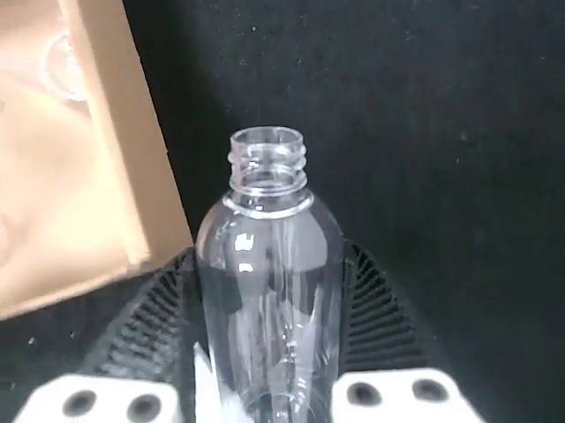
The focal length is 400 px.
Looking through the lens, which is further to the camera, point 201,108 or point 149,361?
point 201,108

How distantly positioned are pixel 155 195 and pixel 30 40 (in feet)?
0.397

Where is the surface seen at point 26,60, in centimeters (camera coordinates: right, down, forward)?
(-12.5, -7.3, 20.0)

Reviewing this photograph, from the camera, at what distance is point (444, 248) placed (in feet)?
0.544

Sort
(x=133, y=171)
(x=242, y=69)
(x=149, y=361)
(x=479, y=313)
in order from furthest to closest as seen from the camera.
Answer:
1. (x=242, y=69)
2. (x=479, y=313)
3. (x=133, y=171)
4. (x=149, y=361)

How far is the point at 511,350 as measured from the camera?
0.522 ft

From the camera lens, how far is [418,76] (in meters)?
0.173

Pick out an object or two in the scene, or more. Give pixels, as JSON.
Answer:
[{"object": "clear bottle", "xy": [268, 255]}]

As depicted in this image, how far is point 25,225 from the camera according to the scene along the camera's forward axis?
0.192m

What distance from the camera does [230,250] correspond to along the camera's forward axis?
0.111m

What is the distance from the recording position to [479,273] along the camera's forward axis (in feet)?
0.535

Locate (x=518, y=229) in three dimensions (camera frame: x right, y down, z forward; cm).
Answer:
(9.7, 0.9, 16.3)

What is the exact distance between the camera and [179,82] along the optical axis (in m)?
0.189

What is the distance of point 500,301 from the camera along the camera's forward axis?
0.529 feet

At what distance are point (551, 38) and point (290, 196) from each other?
0.142 m

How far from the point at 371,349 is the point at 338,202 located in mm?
89

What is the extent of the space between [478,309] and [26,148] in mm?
218

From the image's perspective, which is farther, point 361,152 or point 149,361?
point 361,152
